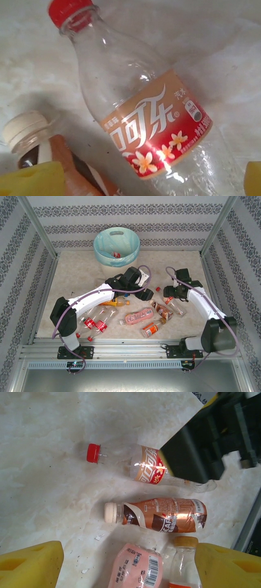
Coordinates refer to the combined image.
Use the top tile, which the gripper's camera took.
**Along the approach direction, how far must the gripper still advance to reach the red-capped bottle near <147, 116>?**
Approximately 1.8 in.

